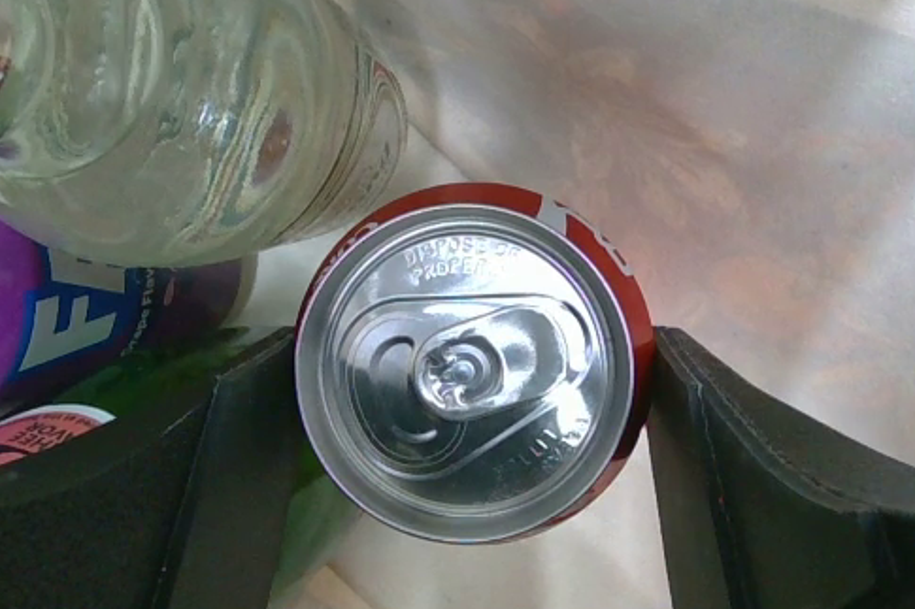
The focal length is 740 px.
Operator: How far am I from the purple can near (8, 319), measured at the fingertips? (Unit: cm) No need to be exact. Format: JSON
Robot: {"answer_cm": 9}
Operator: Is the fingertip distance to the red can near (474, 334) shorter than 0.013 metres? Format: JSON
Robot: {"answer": false}
